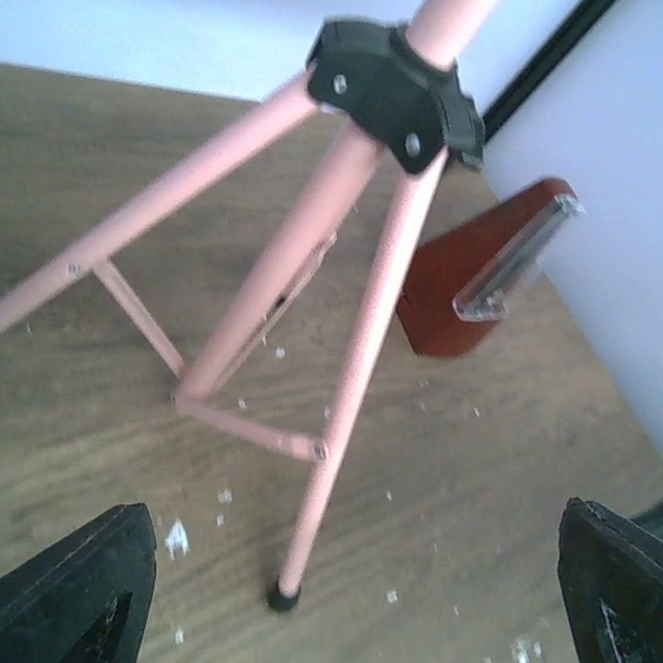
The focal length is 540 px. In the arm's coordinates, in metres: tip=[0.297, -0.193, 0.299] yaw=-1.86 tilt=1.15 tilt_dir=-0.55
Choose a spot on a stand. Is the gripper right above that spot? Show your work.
Stand: pixel (390, 76)
Going straight down, the gripper lands: below the image
Error right in the image ≈ 0.006 m
Error up in the image ≈ 0.144 m
Image right, in the arm's axes = (cos(yaw), sin(yaw)) = (cos(-1.86), sin(-1.86)) = (-0.285, -0.958)
Image up, in the arm's axes = (-sin(yaw), cos(yaw)) = (0.958, -0.285)
Move = error right · image right + error up · image up = 0.006 · (-0.285, -0.958) + 0.144 · (0.958, -0.285) = (0.136, -0.047) m
New position = tip + move = (0.297, -0.193) + (0.136, -0.047) = (0.433, -0.240) m
Distance to move = √(0.136² + (-0.047)²) = 0.144 m
Lined up (within 0.02 m)? 0.144 ≥ 0.02, so no
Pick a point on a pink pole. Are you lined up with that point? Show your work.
Pink pole: pixel (287, 107)
Going straight down, the gripper lands: below the image
Error right in the image ≈ -0.017 m
Error up in the image ≈ 0.148 m
Image right, in the arm's axes = (cos(yaw), sin(yaw)) = (cos(-1.86), sin(-1.86)) = (-0.285, -0.958)
Image up, in the arm's axes = (-sin(yaw), cos(yaw)) = (0.958, -0.285)
Move = error right · image right + error up · image up = -0.017 · (-0.285, -0.958) + 0.148 · (0.958, -0.285) = (0.147, -0.026) m
New position = tip + move = (0.297, -0.193) + (0.147, -0.026) = (0.444, -0.219) m
Distance to move = √(0.147² + (-0.026)²) = 0.149 m
Lined up (within 0.02 m)? 0.149 ≥ 0.02, so no
